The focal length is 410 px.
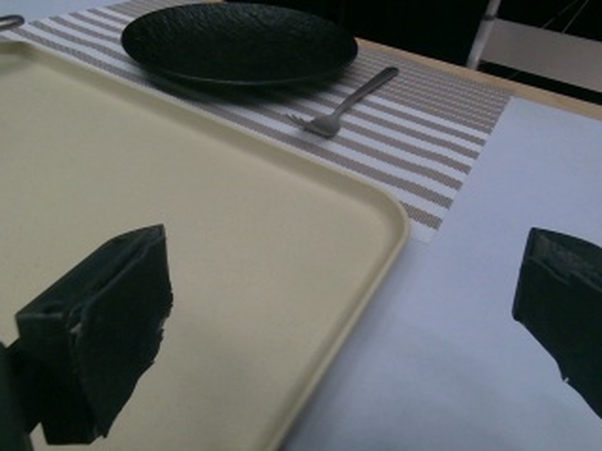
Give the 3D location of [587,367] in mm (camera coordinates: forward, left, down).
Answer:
(72, -51, 25)

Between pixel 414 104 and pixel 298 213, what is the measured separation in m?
0.183

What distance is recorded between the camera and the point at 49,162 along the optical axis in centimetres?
24.1

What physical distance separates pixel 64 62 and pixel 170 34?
0.102 metres

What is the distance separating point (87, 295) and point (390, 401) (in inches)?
5.05

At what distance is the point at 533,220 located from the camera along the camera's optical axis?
0.243 metres

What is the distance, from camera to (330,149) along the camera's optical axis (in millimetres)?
282

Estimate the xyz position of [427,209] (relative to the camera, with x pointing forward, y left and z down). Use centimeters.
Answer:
(24.2, -7.5, -0.9)

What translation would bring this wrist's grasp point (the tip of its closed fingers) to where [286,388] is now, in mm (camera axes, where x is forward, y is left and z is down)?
(41, 14, 55)

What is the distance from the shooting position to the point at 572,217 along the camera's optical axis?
0.249 meters

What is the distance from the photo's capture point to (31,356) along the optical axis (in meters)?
0.059

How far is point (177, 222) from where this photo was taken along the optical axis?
213 millimetres

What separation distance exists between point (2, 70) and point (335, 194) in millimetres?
290

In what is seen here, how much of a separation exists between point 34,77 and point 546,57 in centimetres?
163.1

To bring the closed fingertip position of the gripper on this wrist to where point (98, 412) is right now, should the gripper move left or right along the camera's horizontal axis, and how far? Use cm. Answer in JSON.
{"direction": "left", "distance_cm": 4.0}

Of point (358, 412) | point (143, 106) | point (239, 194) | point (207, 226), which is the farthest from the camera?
point (143, 106)

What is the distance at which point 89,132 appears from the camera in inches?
10.53

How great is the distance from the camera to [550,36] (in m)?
1.398

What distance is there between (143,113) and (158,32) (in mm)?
135

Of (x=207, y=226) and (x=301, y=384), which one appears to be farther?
(x=207, y=226)

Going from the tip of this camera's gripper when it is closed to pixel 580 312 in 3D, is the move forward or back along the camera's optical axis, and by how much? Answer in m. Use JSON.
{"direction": "back", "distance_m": 0.039}

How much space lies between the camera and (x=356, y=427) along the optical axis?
5.80 inches

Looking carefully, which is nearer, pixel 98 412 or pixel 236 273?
pixel 98 412

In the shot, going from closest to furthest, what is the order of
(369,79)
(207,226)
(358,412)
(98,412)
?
1. (98,412)
2. (358,412)
3. (207,226)
4. (369,79)

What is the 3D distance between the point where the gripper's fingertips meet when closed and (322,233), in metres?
0.103

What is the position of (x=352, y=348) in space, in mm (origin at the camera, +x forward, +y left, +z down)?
(171, -22, 52)
